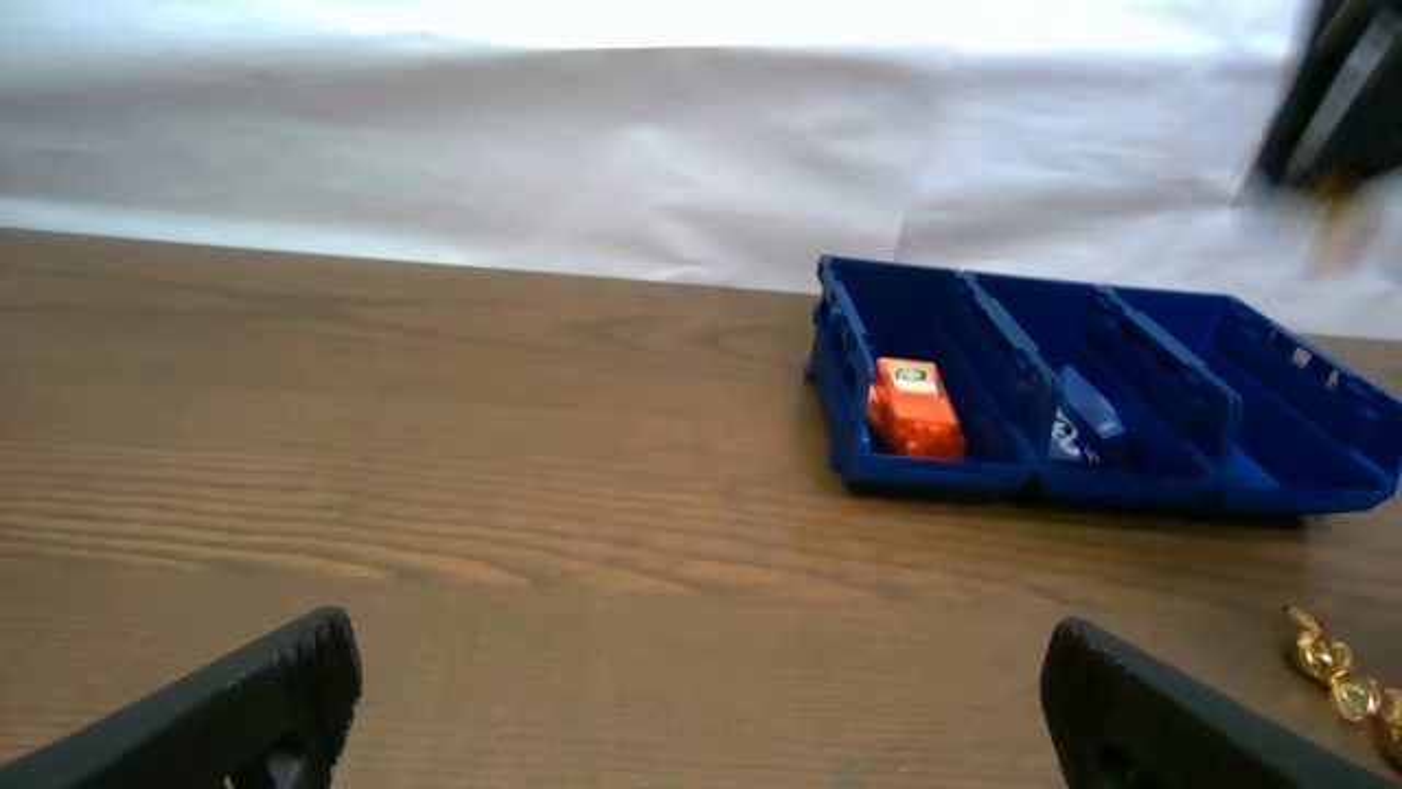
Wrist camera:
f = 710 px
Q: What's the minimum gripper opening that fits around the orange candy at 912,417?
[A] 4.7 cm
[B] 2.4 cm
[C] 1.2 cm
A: [A]
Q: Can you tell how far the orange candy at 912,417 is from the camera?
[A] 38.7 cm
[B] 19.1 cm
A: [A]
